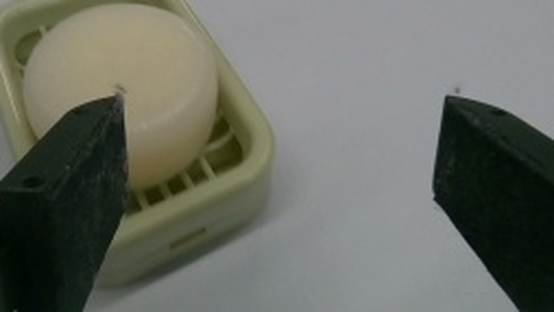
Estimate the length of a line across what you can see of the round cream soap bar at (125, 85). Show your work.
Physical span: about 7.0 cm
Edge pixels: (41, 40), (210, 131)
Span in the image = sqrt((210 - 41)^2 + (131 - 40)^2) = 192 px
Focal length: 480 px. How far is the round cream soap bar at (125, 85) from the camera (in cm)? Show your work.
Depth = focal length * physical span / span in the image = 480 * 7.0 / 192 = 17.5 cm
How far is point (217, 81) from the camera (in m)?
0.17
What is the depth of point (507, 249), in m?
0.08
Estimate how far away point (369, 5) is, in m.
0.26
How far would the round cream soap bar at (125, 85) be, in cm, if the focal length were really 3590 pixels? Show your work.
Depth = focal length * physical span / span in the image = 3590 * 7.0 / 192 = 130.9 cm
